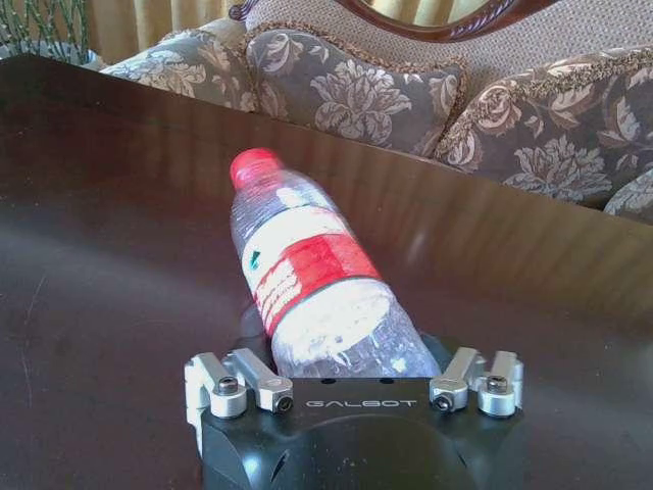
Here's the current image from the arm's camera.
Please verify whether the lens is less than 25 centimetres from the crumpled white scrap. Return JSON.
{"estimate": null}

Tell me how far into the scene the bottle sits, measured from the camera. I need it in centimetres. Roughly is fine. Return JSON.
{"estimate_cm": 18}

